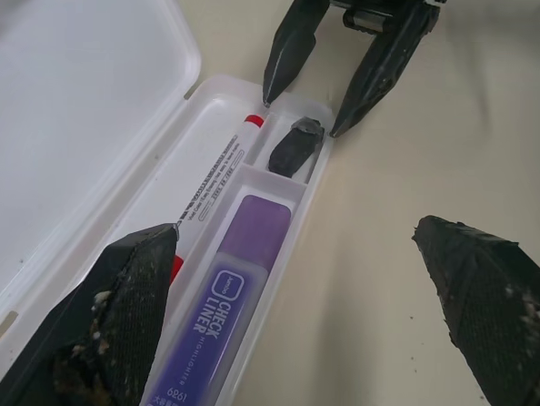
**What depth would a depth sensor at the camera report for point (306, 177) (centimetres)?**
19.6 cm or so.

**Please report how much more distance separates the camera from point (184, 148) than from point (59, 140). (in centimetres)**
Something like 5.2 cm.

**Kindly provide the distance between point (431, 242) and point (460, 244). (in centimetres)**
1.3 cm

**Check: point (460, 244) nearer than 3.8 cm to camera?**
No.

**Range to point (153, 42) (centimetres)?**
About 19.2 cm.

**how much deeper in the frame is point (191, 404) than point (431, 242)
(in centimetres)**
Around 3.4 cm deeper.

